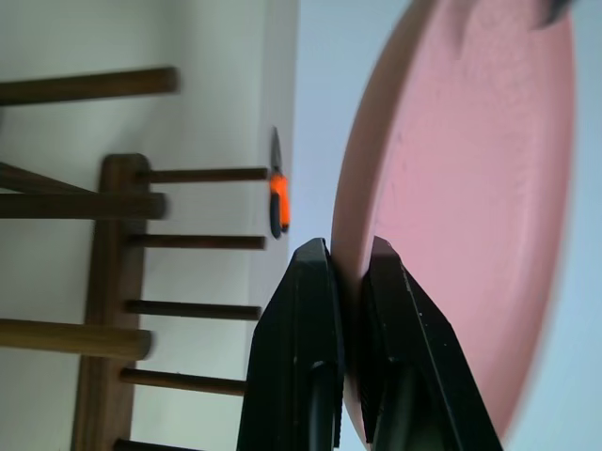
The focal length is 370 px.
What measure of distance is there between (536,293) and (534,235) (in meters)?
0.034

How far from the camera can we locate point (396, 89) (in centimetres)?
7.2

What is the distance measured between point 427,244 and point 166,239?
0.144 metres

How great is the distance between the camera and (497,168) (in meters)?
0.182

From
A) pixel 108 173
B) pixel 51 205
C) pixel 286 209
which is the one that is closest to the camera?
pixel 51 205

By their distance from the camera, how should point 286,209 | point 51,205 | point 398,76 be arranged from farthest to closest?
1. point 286,209
2. point 51,205
3. point 398,76

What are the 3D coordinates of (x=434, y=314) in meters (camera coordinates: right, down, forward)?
(0.025, 0.016, 0.068)

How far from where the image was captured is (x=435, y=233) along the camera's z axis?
0.146 meters

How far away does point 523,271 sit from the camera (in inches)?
8.49

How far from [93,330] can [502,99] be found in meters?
0.189

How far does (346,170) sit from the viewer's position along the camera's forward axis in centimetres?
7.9

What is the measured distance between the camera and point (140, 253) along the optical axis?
8.68 inches

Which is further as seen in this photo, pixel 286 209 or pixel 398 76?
pixel 286 209

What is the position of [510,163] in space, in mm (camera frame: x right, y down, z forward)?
(111, -32, 190)

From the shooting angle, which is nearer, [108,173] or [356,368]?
[356,368]

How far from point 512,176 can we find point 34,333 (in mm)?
221

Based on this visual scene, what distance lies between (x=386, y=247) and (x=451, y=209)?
8.7cm

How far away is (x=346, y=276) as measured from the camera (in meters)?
0.076

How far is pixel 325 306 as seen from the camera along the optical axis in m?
0.067

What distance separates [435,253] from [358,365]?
8.8 centimetres

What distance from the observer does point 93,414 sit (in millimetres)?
189

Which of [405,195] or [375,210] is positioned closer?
[375,210]

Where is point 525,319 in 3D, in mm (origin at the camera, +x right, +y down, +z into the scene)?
(131, 54, 210)
